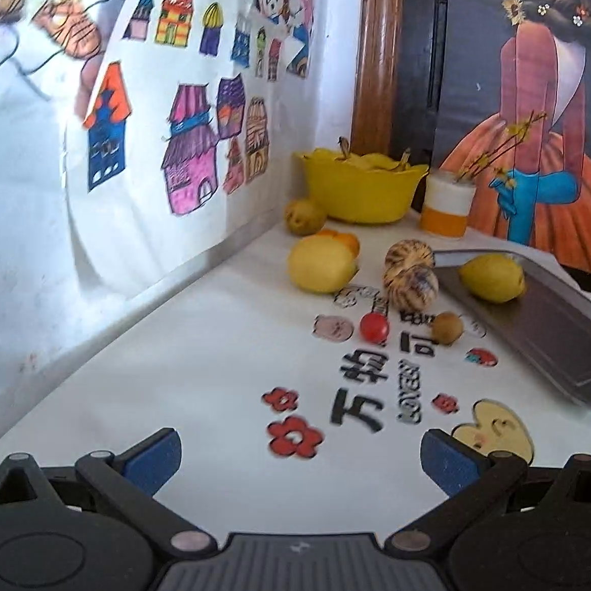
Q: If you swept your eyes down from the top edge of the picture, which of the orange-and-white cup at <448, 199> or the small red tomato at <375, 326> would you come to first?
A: The orange-and-white cup.
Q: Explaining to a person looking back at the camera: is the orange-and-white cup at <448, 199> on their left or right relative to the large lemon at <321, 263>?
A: Left.
